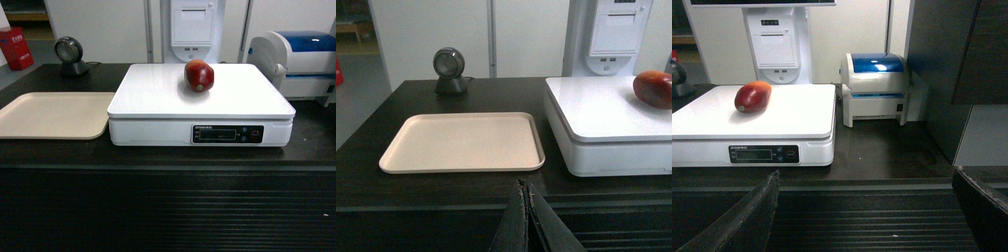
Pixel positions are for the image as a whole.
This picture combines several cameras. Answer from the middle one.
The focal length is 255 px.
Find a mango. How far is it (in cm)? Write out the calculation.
Pixel: (661, 88)
Edges: (655, 108), (665, 73)
Apparent span = √((665 - 655)² + (108 - 73)²) = 36 px
Actual span ≈ 6.1 cm
Distance from the camera = focal length · actual span / apparent span = 255 · 6.1 / 36 = 43.2 cm
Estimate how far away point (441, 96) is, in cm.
75.1
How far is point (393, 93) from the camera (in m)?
0.789
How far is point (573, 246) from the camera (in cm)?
6.8
